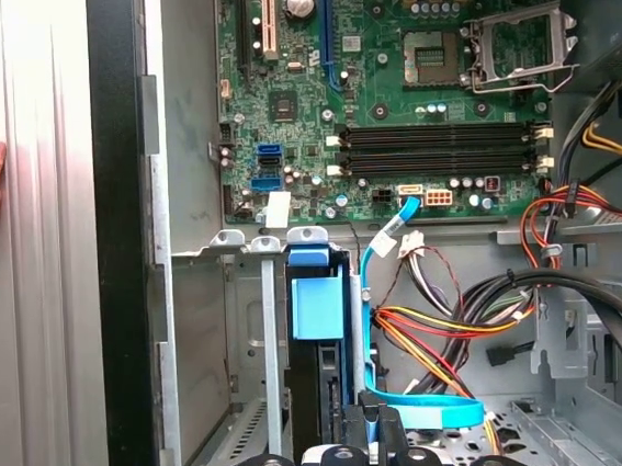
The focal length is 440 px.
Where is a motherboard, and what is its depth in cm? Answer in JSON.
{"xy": [363, 101], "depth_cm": 32.2}
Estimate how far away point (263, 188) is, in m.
0.321
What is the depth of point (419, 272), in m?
0.311
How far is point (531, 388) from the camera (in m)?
0.341
